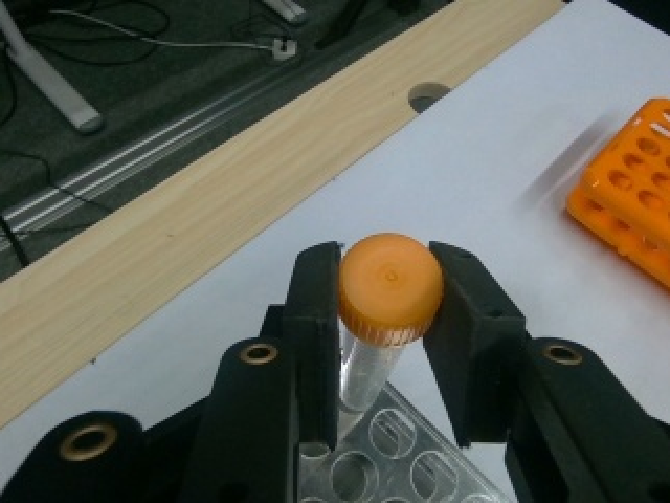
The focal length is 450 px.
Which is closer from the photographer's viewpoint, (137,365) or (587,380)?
(587,380)

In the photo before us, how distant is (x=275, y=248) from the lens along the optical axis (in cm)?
31.1

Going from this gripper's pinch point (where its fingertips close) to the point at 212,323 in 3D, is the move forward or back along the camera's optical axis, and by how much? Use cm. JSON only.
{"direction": "forward", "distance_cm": 16.9}

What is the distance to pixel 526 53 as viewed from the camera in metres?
0.43

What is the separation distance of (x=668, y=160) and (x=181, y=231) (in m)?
0.36

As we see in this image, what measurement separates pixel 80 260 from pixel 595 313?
1.171 feet

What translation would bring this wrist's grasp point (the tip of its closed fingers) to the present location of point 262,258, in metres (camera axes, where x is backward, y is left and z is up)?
(-0.193, 0.060, 0.002)

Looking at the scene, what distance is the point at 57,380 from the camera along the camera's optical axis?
0.28 metres

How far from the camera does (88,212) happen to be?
3.547 ft

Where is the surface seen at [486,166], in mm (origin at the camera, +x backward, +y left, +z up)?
(-360, -121, 68)

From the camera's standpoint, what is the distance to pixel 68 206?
1085 mm

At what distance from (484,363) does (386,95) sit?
38.4 cm

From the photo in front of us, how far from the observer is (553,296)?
0.31 meters

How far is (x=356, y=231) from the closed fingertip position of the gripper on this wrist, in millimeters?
211

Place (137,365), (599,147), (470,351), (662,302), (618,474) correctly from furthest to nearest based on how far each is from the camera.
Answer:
(599,147), (662,302), (137,365), (470,351), (618,474)

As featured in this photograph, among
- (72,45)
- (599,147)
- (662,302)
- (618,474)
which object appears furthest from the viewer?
(72,45)

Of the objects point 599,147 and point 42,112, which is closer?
point 599,147

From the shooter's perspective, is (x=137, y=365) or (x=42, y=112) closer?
(x=137, y=365)

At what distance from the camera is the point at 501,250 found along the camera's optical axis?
323 mm

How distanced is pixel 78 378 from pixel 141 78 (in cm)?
126.4

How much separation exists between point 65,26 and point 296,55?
2.350 feet

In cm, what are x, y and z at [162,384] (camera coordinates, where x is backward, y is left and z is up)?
(-26.1, 9.9, -7.7)

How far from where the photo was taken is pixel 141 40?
4.549 ft

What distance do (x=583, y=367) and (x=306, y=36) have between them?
155.4 cm

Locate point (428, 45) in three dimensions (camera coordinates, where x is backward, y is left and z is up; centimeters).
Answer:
(-46.1, -9.6, 21.1)

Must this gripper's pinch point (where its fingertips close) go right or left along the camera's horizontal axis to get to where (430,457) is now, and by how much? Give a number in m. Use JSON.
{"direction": "right", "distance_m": 0.027}

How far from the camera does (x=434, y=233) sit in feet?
1.07
